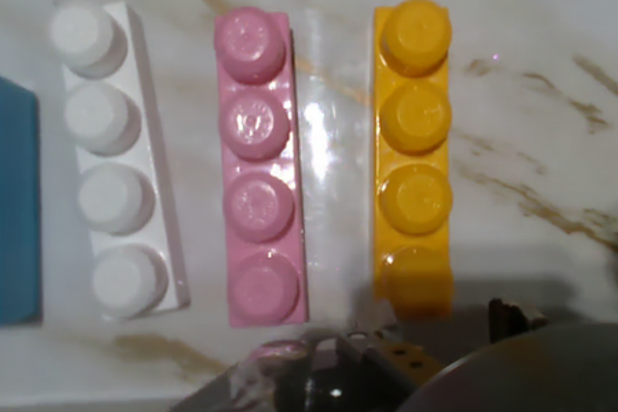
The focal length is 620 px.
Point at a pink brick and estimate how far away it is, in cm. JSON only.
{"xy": [253, 35], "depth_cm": 24.1}
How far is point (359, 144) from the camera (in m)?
0.28
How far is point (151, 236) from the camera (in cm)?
25.4
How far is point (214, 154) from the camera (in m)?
0.28
